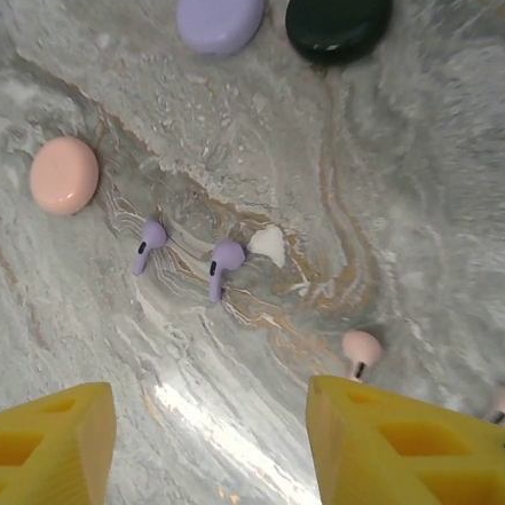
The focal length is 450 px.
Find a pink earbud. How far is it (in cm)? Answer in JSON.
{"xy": [361, 350], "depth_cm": 19.1}
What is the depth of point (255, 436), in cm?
21.8
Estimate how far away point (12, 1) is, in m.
0.346
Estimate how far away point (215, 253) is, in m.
0.227
